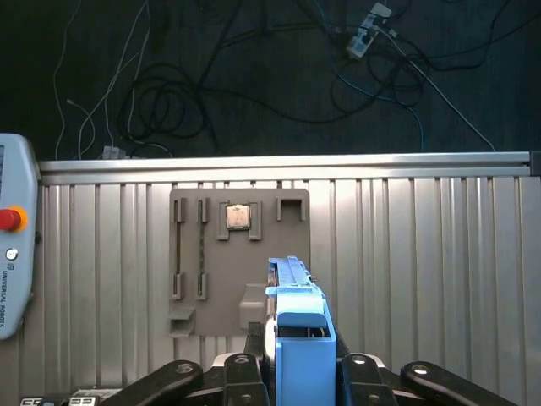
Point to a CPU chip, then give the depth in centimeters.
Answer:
(239, 218), 48.4 centimeters

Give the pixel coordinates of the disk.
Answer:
[301, 333]

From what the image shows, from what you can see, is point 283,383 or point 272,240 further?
point 272,240

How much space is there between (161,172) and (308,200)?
228mm

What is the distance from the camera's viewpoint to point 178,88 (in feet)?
4.50

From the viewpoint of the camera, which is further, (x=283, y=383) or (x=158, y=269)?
(x=158, y=269)

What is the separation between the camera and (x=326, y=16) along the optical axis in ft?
4.44

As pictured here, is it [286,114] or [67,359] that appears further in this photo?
[286,114]

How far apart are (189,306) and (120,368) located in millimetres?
145

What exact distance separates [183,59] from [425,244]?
124.6 cm

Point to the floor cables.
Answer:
(168,94)

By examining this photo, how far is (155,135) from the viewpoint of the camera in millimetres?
1373

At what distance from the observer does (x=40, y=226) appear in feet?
1.66

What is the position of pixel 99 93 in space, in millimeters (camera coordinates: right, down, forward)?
(-714, -475, 1386)

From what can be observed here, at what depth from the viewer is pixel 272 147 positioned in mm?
1358

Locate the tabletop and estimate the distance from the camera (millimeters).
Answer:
(423,279), 496 millimeters

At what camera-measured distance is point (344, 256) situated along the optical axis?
499 millimetres

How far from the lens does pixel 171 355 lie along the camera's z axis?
19.62 inches

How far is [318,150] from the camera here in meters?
1.35

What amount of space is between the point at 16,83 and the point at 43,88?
11.8 centimetres

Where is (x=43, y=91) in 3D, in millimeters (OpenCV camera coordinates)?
(-957, -487, 1397)

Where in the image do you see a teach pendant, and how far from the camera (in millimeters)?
(13, 245), 473 millimeters

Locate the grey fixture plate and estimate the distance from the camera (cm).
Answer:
[190, 254], 49.3 cm
